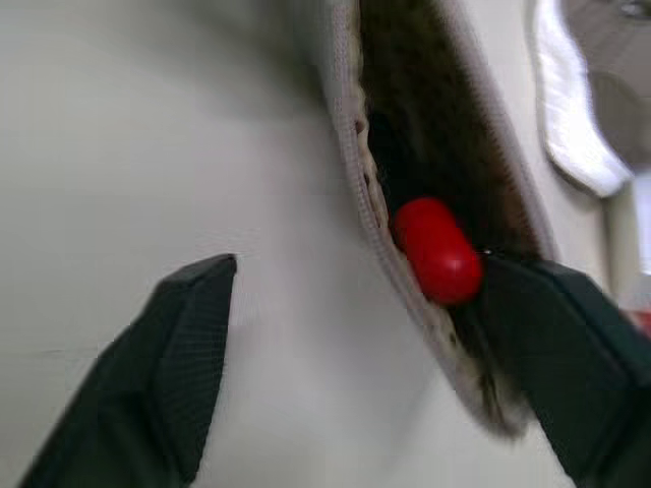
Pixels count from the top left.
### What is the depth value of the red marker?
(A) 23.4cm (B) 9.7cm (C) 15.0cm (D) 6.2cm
(B)

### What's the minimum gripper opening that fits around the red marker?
1.5cm.

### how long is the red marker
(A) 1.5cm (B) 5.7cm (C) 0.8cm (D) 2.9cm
(D)

